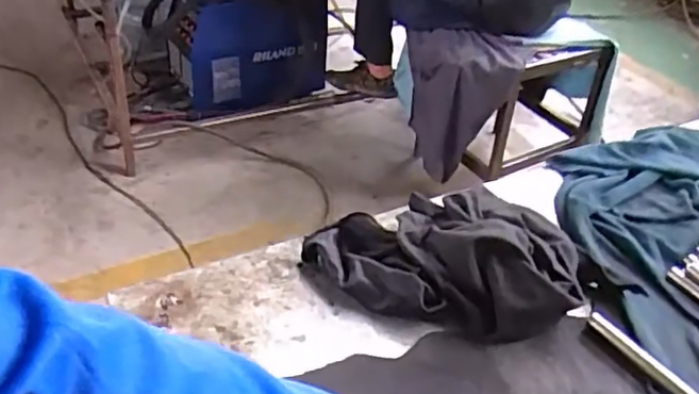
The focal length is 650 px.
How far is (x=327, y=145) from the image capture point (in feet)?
6.577

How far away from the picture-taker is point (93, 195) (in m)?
1.766

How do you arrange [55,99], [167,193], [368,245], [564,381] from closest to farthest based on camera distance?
[564,381] → [368,245] → [167,193] → [55,99]

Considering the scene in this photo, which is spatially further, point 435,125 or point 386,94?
point 386,94

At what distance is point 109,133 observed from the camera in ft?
6.583

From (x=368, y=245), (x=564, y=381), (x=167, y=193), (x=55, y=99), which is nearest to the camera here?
(x=564, y=381)

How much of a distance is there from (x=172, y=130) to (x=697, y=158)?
1.442m

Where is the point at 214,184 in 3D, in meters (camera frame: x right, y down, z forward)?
(-0.384, -0.035, 1.858)

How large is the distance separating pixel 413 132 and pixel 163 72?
87.7 cm

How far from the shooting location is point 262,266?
1.926ft

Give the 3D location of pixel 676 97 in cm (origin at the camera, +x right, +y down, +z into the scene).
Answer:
(108.6, -33.1, 217.4)

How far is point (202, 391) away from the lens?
0.955ft

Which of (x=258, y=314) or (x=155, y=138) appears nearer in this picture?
(x=258, y=314)

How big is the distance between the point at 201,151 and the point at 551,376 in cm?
153.3

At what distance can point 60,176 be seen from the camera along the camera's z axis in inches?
71.33

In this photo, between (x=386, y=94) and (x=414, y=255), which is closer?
(x=414, y=255)

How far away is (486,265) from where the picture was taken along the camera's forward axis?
1.726ft

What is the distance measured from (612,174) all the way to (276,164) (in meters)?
1.352

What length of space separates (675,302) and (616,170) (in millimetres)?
194

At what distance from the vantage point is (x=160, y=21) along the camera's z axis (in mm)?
2128

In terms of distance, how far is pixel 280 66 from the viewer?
2137mm

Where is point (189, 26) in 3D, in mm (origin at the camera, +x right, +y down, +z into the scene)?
(-473, -506, 1935)

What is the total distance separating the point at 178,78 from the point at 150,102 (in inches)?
4.91
